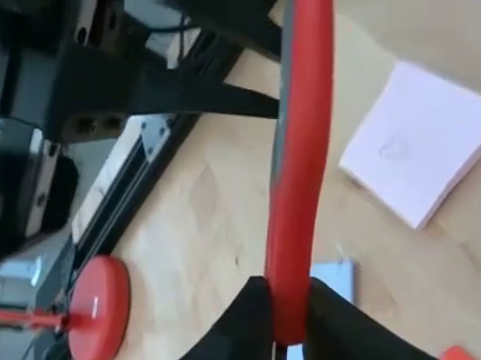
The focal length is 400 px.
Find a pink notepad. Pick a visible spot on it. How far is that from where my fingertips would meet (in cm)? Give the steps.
Where the fingertips would meet: pixel (287, 297), depth ≈ 11.0 cm
Pink notepad: pixel (434, 124), depth ≈ 22.2 cm
Ahead = object depth − fingertip depth = 22.2 − 11.0 = 11.2 cm
Right of the fingertips ≈ 9.2 cm
Down from the fingertips ≈ -7.6 cm
Distance = √(ahead² + right² + down²) = √(11.2² + 9.2² + (-7.6)²) = 16.4 cm
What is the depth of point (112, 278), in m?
0.505
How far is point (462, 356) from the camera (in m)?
0.197
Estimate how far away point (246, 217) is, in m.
0.355
